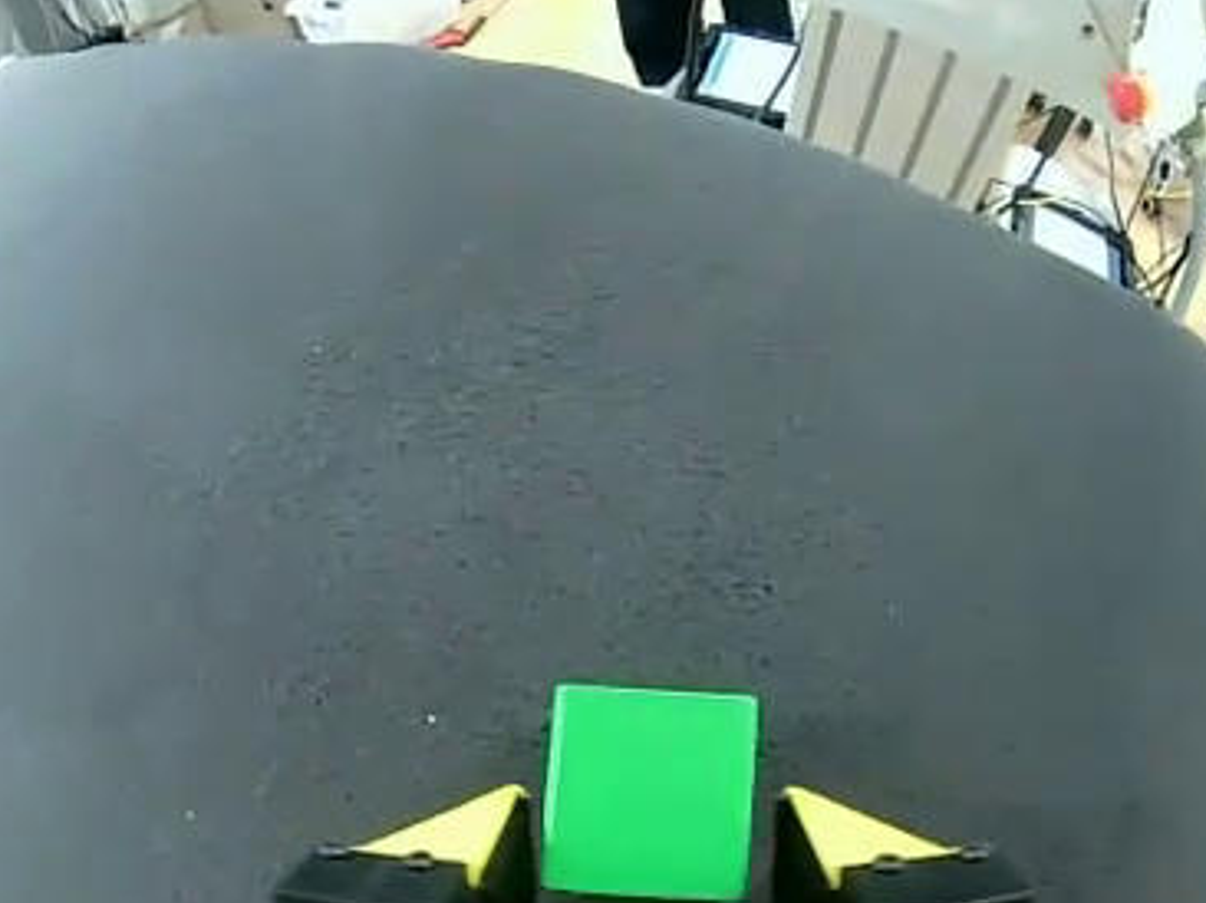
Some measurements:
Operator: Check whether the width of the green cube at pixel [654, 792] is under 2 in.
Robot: yes
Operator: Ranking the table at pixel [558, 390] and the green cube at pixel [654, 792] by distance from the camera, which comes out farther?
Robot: The table, by depth.
